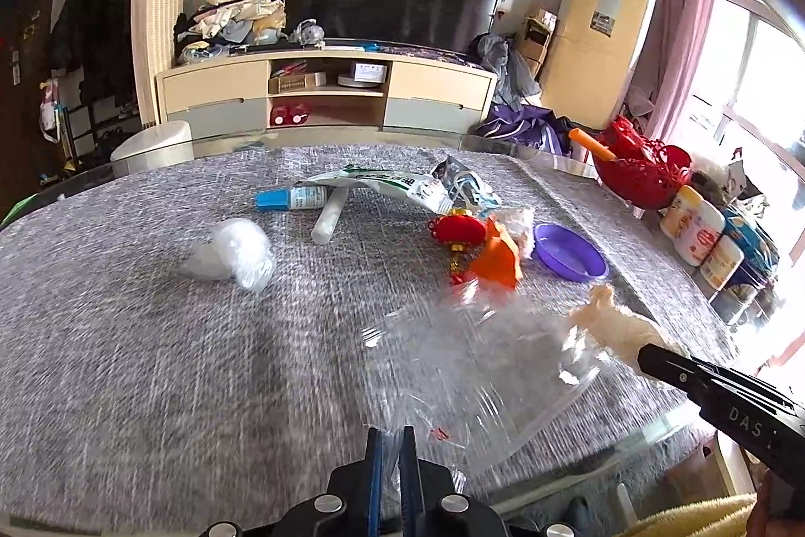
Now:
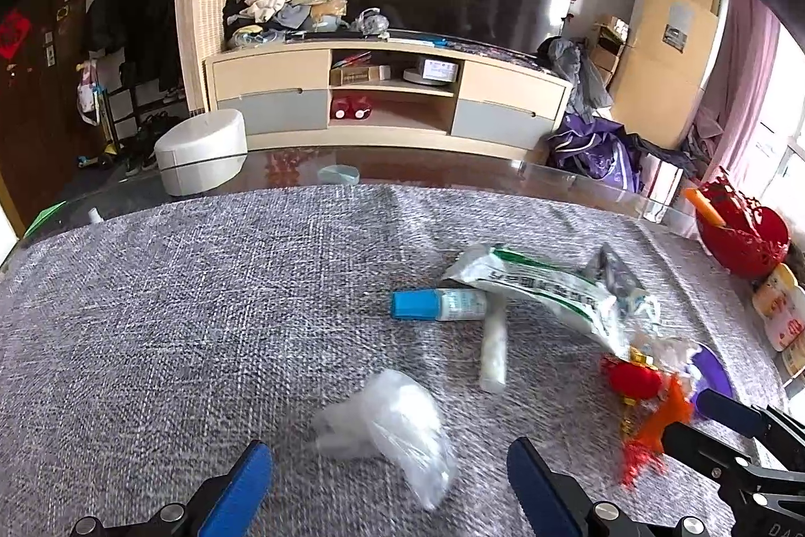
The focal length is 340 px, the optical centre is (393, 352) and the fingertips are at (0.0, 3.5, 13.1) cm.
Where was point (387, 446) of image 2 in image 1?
[225, 257]
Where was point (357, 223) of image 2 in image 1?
[251, 170]
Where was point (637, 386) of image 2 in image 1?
[455, 230]
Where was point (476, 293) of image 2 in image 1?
[317, 187]
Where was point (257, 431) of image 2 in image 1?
[157, 278]
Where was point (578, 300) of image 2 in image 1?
[397, 179]
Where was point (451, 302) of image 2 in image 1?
[297, 193]
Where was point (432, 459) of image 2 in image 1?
[252, 256]
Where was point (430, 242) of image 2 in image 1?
[302, 174]
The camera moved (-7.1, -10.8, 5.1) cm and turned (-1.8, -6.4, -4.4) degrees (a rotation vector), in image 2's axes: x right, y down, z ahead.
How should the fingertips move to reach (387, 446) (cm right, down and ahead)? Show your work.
Match in image 1: (225, 257)
Lens distortion: too large to triangulate
Estimated depth ≈ 13.0 cm
Right of the camera = (x - centre x) * depth / focal length = (387 - 393) * 13.0 / 340 = -0.2 cm
Down from the camera = (y - centre y) * depth / focal length = (446 - 352) * 13.0 / 340 = 3.6 cm
From the fingertips = (right, down, depth) - fingertips = (-0.2, 3.6, 13.0) - (0.0, 3.5, 13.1) = (-0.2, 0.1, -0.1) cm
Between the fingers? yes
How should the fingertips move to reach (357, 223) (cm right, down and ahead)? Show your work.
Match in image 1: (251, 170)
Lens distortion: too large to triangulate
Estimated depth ≈ 25.0 cm
Right of the camera ≈ -2.7 cm
Down from the camera ≈ -10.0 cm
From the fingertips = (right, down, depth) - fingertips = (-2.7, -10.0, 25.0) - (0.0, 3.5, 13.1) = (-2.7, -13.5, 11.9) cm
Between the fingers? no
